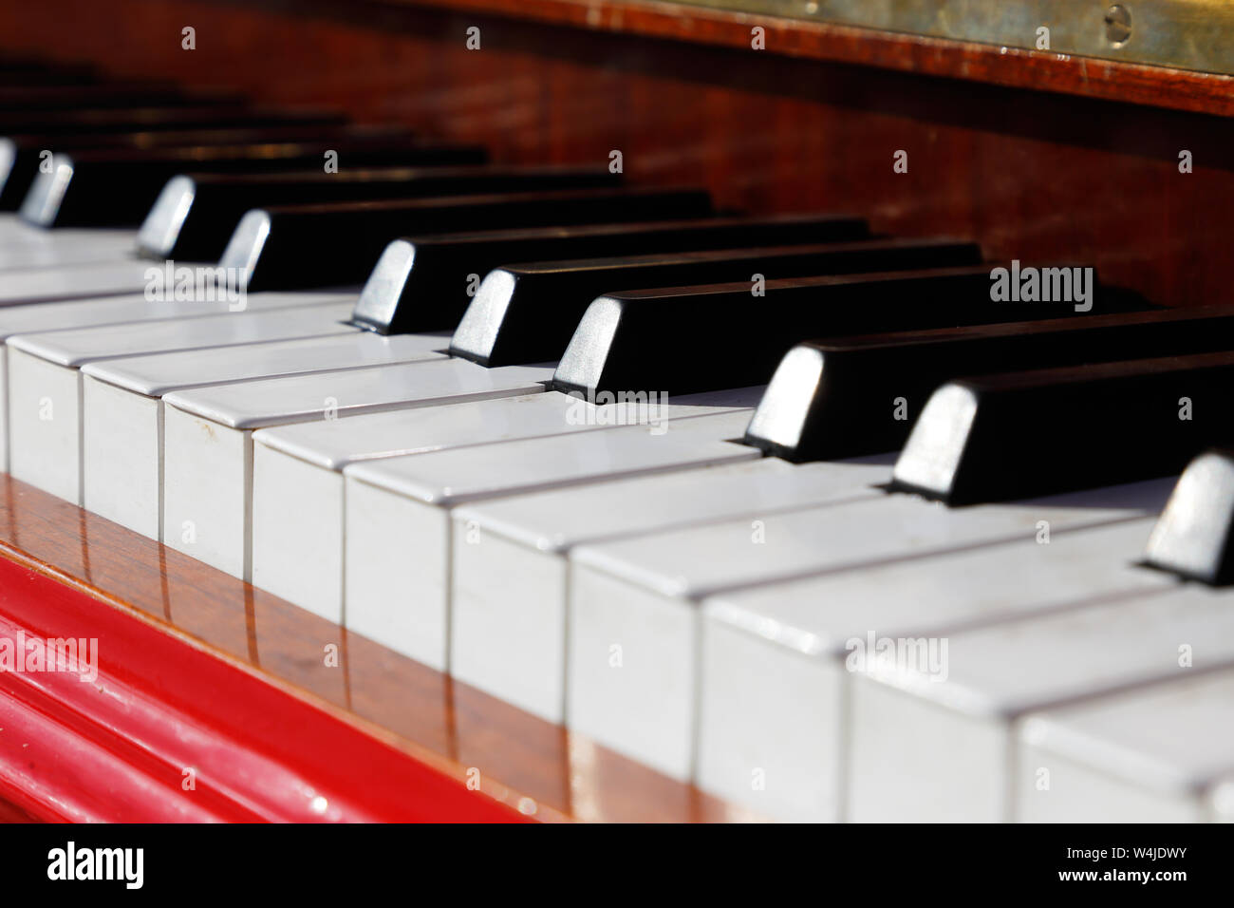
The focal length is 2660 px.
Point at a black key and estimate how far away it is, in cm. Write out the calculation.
Position in the image: (764, 328)
Edges: (564, 357), (1101, 305)
Apparent size = √((1101 - 564)² + (357 - 305)²) = 540 px
Physical size ≈ 8.4 cm
Distance = focal length × physical size / apparent size = 2660 × 8.4 / 540 = 41.4 cm
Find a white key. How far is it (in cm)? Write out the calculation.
Position in the image: (739, 556)
Edges: (571, 665), (1164, 482)
Apparent size = √((1164 - 571)² + (665 - 482)²) = 621 px
Physical size ≈ 7.8 cm
Distance = focal length × physical size / apparent size = 2660 × 7.8 / 621 = 33.4 cm
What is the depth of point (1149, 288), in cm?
43.9
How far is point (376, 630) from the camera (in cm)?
36.4
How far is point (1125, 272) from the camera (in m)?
0.442
